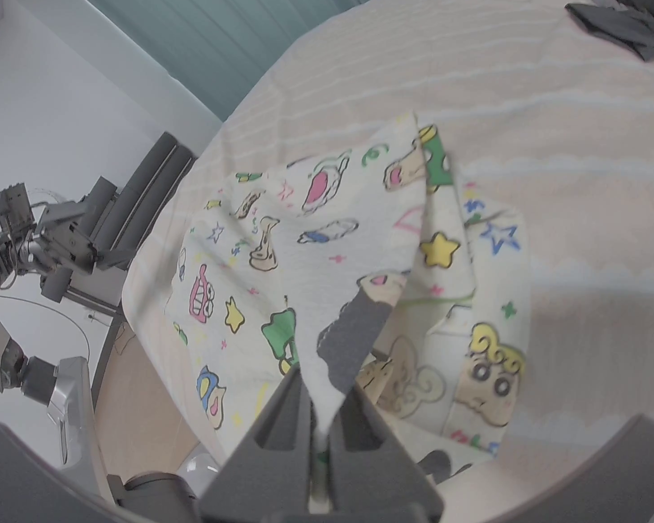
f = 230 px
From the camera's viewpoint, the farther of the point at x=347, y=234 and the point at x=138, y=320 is the point at x=138, y=320.
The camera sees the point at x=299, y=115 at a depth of 34.8 centimetres.
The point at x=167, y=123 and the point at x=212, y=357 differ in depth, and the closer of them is the point at x=212, y=357.
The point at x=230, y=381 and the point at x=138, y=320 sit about 36.6 centimetres from each other.
